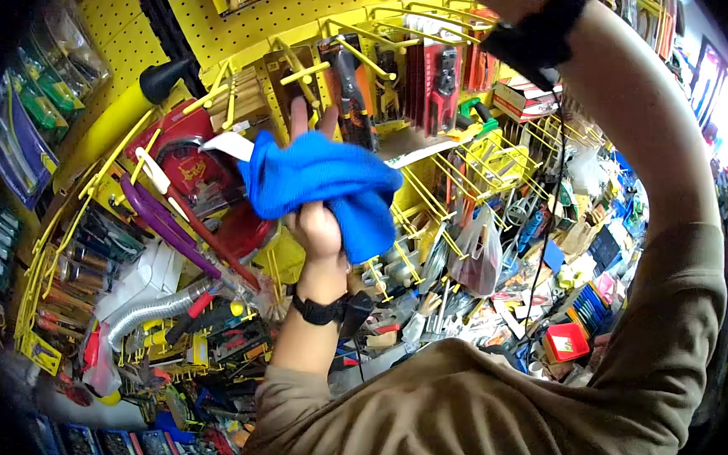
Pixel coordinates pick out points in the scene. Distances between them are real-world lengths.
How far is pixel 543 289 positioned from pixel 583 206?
769mm

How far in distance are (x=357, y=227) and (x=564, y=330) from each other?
1458 millimetres

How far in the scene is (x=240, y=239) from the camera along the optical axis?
51.4 centimetres

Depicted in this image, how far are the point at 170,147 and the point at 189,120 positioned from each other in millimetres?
65

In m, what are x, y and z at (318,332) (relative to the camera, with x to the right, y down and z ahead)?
(-0.061, 0.139, 0.321)

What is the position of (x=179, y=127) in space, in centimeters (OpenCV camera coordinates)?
(-30.0, -16.2, 31.6)

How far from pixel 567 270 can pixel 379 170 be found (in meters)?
1.945

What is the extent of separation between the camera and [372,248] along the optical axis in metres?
0.273

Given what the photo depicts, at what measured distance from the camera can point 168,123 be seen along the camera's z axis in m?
0.304

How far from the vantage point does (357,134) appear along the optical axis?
52.0 cm

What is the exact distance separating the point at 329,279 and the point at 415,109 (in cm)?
39.8

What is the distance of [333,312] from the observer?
0.319m

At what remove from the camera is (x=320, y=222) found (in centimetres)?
23.9

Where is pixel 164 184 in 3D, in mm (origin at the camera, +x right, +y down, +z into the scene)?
(-279, -60, 277)

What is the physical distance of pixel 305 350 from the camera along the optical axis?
12.45 inches

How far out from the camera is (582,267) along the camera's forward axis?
1.509 m

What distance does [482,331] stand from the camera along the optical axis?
1359 millimetres
